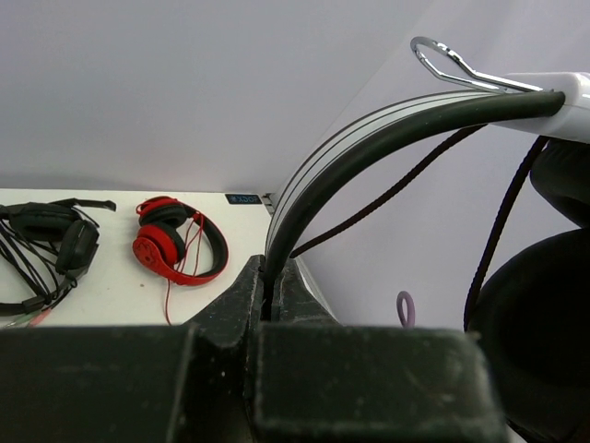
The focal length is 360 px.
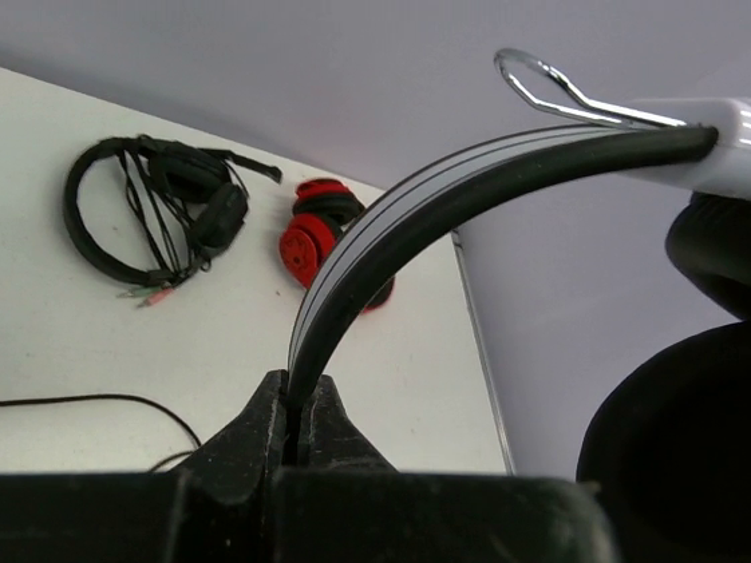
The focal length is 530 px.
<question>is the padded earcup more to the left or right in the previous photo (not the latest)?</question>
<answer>right</answer>
